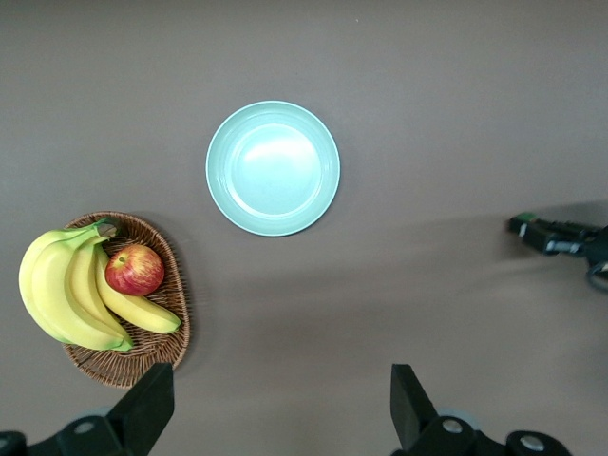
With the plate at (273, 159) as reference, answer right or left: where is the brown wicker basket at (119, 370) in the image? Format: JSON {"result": "left"}
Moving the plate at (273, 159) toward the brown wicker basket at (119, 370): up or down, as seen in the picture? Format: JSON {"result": "down"}
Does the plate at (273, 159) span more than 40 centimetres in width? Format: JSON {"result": false}
